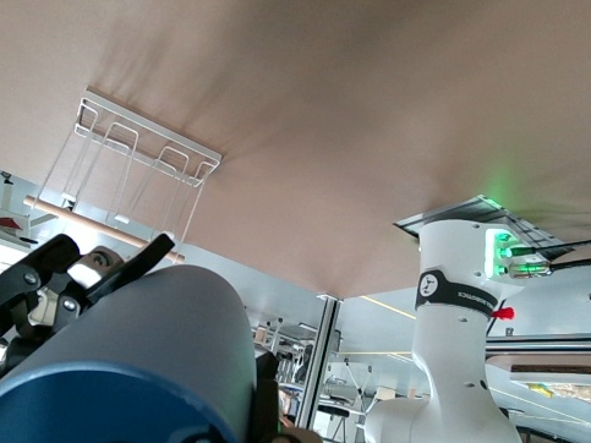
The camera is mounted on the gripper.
Assess if point x=290, y=157 is at a larger distance from the camera than the cup at x=160, y=331. (yes/no)
Answer: Yes.
What's the distance from my viewpoint to point x=105, y=12?
Answer: Approx. 53.7 cm.
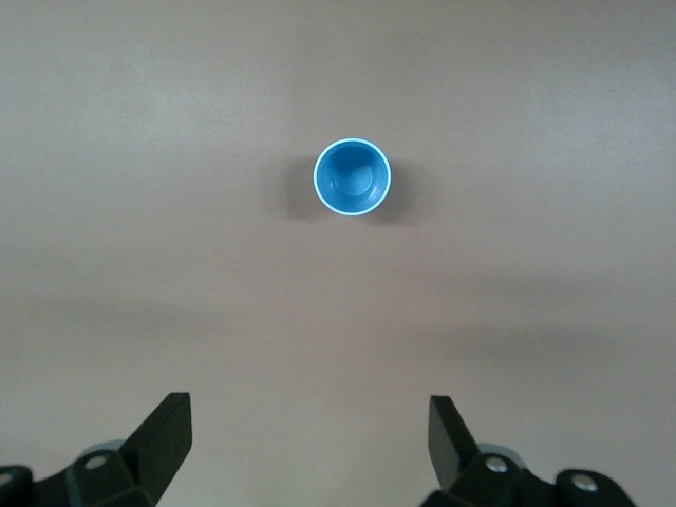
What's the distance from my viewpoint to the cup at x=352, y=179?
Answer: Approx. 51.5 cm.
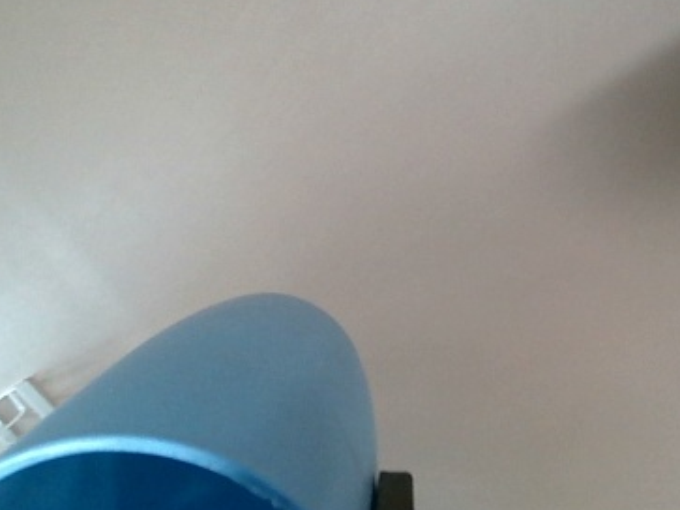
What's the distance from my viewpoint to the cup at x=175, y=494?
Answer: Approx. 18.5 cm.
